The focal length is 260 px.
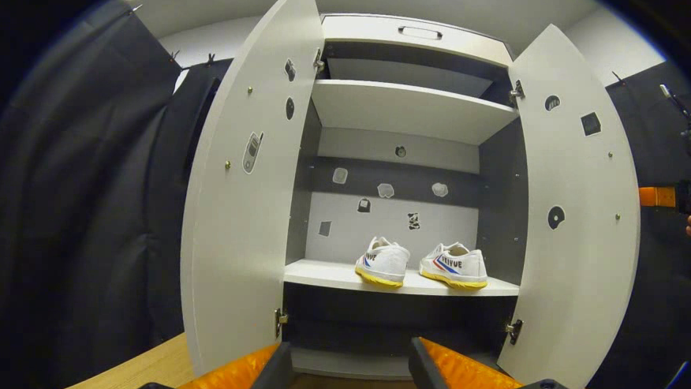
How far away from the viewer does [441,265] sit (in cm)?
42.5

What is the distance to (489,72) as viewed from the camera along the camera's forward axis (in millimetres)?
522

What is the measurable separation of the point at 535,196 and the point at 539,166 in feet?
0.21

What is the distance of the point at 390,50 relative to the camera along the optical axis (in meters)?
0.55

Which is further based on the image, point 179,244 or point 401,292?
point 179,244

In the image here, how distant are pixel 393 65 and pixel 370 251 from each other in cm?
57.5

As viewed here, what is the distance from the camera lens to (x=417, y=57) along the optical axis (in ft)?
1.84

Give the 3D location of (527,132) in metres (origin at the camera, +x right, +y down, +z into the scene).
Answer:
(0.367, -0.161, 0.408)

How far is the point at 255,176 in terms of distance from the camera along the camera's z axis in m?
0.29

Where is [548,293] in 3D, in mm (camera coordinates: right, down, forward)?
(327, 162, 275)

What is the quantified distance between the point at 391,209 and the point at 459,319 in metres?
0.42

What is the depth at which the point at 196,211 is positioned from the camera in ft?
0.57

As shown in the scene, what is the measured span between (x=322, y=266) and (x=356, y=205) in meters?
0.24

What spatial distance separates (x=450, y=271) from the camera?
39.0cm

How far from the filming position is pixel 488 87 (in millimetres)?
589

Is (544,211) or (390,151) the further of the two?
(390,151)

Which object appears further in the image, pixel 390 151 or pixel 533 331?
pixel 390 151
